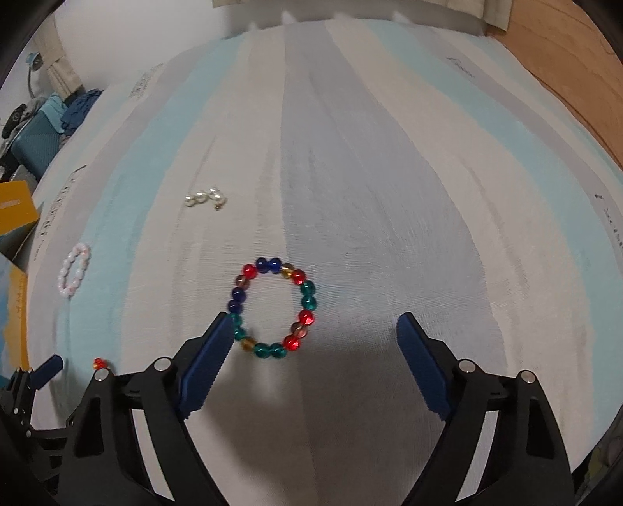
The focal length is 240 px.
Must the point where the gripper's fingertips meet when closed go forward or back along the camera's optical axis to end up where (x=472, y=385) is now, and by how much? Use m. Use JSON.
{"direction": "back", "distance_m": 0.073}

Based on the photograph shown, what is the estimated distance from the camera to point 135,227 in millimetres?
197

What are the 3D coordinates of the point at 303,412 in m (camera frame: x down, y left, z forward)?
(0.094, 0.008, 0.120)

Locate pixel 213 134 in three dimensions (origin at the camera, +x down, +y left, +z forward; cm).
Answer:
(-16.0, 14.0, 27.2)

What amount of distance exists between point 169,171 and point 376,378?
0.983 feet

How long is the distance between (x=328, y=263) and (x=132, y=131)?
50.3 centimetres

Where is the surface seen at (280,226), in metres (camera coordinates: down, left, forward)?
(-0.021, 0.029, 0.183)

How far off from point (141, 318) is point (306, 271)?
0.463ft

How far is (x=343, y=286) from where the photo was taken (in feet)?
0.514

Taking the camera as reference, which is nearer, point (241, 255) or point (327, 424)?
point (327, 424)

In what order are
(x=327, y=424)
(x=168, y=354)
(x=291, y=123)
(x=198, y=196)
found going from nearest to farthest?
1. (x=327, y=424)
2. (x=168, y=354)
3. (x=198, y=196)
4. (x=291, y=123)

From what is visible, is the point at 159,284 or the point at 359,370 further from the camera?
the point at 159,284

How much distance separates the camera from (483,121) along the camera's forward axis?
26.4cm

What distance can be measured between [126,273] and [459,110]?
0.479 meters

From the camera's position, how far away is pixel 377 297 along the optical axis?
15.2 cm

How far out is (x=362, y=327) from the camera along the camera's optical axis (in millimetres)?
143

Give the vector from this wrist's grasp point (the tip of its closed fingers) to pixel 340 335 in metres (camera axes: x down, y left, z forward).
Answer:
(0.014, -0.013, 0.012)

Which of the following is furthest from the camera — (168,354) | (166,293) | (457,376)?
(166,293)

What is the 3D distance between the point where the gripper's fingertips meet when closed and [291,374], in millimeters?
40

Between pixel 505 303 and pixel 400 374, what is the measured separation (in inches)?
3.99

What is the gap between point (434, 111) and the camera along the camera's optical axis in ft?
0.895

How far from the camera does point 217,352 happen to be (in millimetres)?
89

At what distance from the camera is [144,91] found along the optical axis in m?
0.493

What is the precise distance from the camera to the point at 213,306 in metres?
0.154

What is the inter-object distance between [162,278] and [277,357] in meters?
0.116

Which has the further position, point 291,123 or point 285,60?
point 285,60

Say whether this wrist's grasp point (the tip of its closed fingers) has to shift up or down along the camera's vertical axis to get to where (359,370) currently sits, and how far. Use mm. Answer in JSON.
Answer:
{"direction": "down", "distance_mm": 34}
